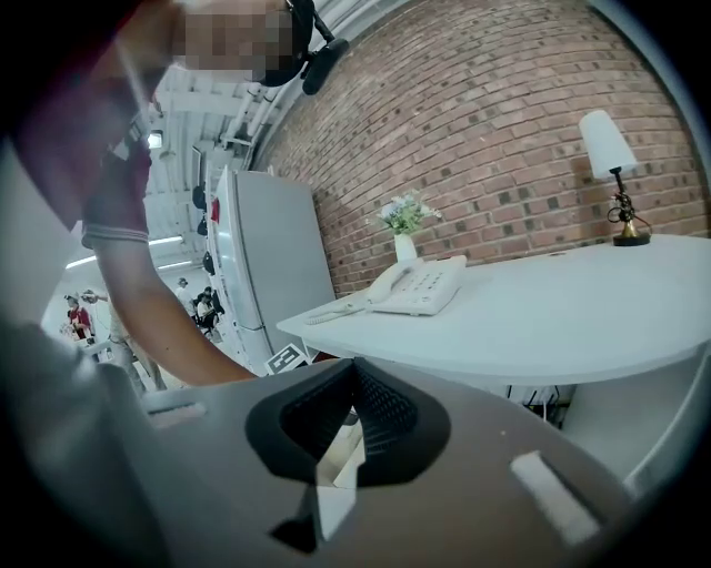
Prompt: distance the surface at 239,279 and the surface at 271,331
Response: approximately 298mm

Prompt: In this picture, how far from the camera is the surface at 239,279?
Response: approximately 694mm

Prompt: Could you estimate how far the surface at 253,146 is from the camera?
Response: approximately 1495mm

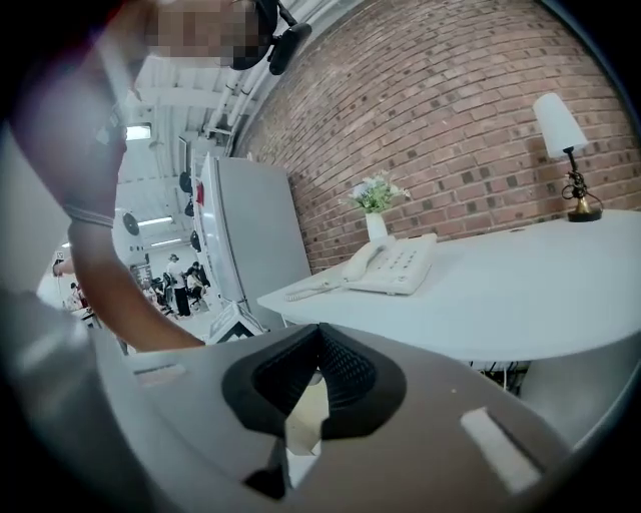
Prompt: distance the surface at 224,273 and the surface at 441,263
Response: approximately 930mm

Prompt: In this picture, how far from the camera is the surface at 224,273?
Response: approximately 746mm

Prompt: Could you estimate how far the surface at 432,143 is from the camera?
Response: approximately 470mm

